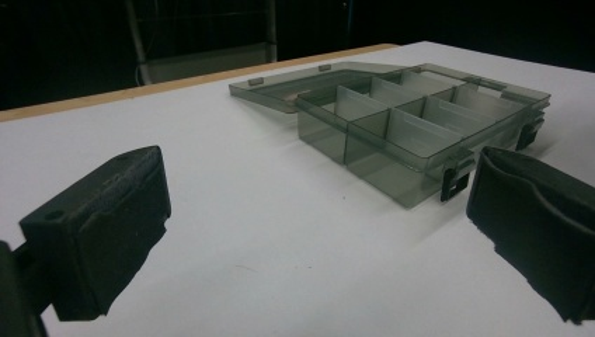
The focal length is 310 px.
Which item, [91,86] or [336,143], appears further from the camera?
[91,86]

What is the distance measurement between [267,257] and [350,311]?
0.052 m

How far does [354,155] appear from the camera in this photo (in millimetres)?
230

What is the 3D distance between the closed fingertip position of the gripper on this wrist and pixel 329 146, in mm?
148

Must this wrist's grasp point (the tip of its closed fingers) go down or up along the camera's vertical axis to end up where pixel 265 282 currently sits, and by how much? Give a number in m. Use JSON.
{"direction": "down", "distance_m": 0.063}

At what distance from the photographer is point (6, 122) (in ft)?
0.989

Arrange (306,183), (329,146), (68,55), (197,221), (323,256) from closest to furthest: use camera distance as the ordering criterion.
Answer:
1. (323,256)
2. (197,221)
3. (306,183)
4. (329,146)
5. (68,55)

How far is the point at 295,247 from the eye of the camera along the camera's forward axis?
17.5 cm

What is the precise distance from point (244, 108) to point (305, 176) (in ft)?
0.487

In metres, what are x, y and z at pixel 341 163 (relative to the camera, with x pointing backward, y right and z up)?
(-0.248, 0.036, 0.004)

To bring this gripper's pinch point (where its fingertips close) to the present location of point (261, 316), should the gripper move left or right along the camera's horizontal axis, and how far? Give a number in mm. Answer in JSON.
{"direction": "left", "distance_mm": 21}

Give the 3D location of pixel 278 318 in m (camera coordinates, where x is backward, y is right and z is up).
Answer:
(-0.139, -0.009, -0.068)

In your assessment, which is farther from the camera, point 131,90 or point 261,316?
point 131,90

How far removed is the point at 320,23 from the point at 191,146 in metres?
1.018

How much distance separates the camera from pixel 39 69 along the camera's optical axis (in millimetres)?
984

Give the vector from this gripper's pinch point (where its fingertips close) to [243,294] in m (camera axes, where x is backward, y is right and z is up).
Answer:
(-0.041, -0.031, -0.066)

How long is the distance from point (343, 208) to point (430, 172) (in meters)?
0.060

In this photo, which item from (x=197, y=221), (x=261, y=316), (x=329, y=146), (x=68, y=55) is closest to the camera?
(x=261, y=316)

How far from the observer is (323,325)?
0.449ft

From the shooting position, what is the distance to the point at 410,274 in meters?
0.160

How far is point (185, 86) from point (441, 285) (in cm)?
39.7

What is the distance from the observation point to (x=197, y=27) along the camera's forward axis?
1.029 metres

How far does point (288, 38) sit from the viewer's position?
1.118 meters

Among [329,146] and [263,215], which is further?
[329,146]

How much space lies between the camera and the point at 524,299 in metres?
0.149

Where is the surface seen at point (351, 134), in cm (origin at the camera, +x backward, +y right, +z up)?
(-21.7, 3.8, 2.5)

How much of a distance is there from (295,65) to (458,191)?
378mm
